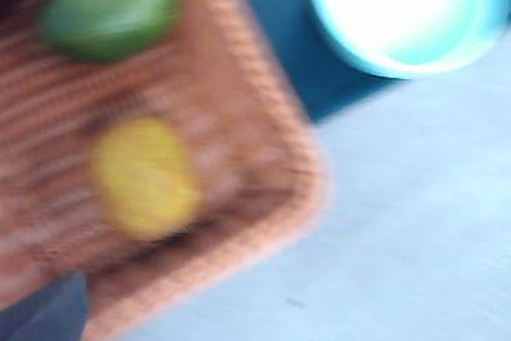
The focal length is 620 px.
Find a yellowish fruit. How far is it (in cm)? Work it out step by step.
Position in the image: (146, 175)
Edges: (122, 122), (167, 236)
Apparent size = √((167 - 122)² + (236 - 122)²) = 123 px
True size ≈ 6.9 cm
Depth = focal length · true size / apparent size = 620 · 6.9 / 123 = 34.8 cm
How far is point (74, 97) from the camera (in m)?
0.39
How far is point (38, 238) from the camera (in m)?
0.36
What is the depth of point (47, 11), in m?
0.36
